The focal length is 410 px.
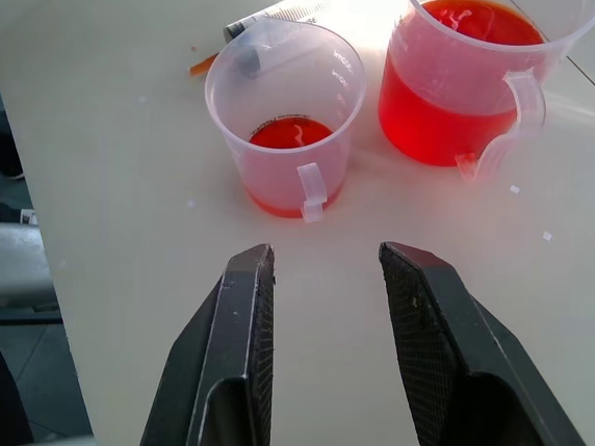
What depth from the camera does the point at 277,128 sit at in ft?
0.87

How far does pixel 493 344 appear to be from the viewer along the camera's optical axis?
61 millimetres

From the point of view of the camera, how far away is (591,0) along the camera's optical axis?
0.20 metres

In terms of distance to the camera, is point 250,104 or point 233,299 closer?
point 233,299

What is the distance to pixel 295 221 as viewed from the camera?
0.26 m

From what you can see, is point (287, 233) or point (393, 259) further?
point (287, 233)

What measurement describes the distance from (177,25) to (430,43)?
213mm

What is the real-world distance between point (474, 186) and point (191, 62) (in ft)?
0.73

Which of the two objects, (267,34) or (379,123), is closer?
(267,34)

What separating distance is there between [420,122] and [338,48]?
6.5cm

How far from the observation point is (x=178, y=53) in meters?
0.31

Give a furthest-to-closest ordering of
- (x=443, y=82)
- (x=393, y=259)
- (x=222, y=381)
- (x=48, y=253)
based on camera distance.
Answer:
1. (x=48, y=253)
2. (x=443, y=82)
3. (x=393, y=259)
4. (x=222, y=381)

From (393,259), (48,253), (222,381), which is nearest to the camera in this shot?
(222,381)

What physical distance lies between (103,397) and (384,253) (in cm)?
19.9

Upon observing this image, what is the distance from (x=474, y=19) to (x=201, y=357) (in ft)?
0.84

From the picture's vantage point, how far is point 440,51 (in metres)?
0.20

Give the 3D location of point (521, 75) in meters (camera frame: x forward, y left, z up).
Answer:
(0.191, -0.105, 0.069)

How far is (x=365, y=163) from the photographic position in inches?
10.89

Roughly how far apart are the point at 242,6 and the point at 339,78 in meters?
0.15

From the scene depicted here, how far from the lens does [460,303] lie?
0.222ft

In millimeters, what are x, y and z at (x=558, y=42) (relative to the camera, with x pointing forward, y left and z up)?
(181, -115, 80)

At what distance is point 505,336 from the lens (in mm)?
63

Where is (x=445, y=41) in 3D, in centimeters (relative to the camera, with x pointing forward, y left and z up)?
(19.1, -6.9, 8.5)
